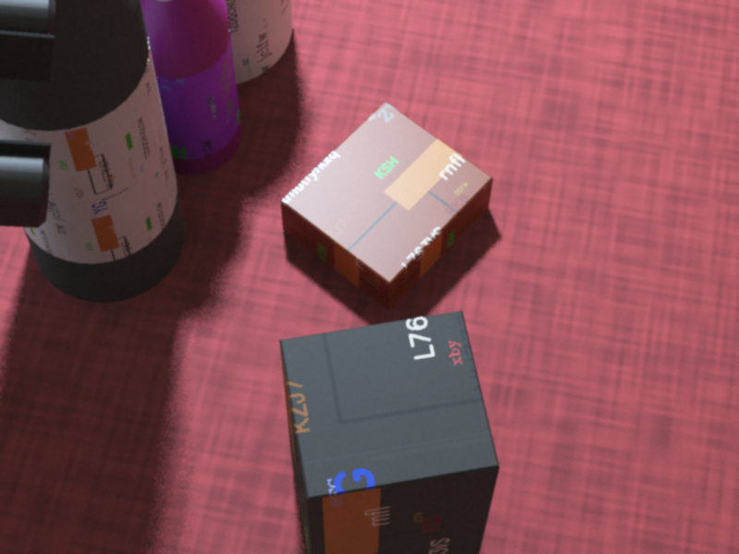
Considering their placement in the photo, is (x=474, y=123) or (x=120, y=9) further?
(x=474, y=123)

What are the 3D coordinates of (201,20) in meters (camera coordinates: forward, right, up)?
(0.676, -0.076, 0.116)

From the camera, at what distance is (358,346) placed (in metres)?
0.58

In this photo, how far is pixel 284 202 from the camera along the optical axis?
72.6 cm

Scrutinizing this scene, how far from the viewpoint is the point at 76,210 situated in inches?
25.73

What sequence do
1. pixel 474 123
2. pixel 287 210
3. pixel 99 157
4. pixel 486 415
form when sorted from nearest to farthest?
pixel 486 415, pixel 99 157, pixel 287 210, pixel 474 123

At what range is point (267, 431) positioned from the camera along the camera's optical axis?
2.297 ft

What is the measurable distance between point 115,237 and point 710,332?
0.947ft

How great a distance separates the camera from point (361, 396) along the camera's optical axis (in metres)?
0.57

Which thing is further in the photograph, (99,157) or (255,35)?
(255,35)

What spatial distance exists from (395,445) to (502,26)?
32.8 cm

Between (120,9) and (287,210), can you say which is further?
(287,210)

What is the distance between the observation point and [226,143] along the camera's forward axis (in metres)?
0.76

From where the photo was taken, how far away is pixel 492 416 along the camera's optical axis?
2.312 ft

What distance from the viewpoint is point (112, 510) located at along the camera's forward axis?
681 millimetres

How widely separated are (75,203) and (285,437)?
14.7 cm

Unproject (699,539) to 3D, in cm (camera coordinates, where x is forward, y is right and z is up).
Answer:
(67.7, 14.9, -11.9)

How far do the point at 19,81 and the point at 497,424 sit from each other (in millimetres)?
275

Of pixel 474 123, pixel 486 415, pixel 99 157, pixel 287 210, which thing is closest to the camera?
pixel 486 415

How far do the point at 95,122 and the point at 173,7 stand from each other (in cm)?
8.7

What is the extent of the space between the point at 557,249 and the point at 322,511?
23.8 cm

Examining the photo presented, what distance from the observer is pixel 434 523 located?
602 mm

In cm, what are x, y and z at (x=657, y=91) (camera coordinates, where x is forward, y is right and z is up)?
(79.4, 15.3, 9.8)
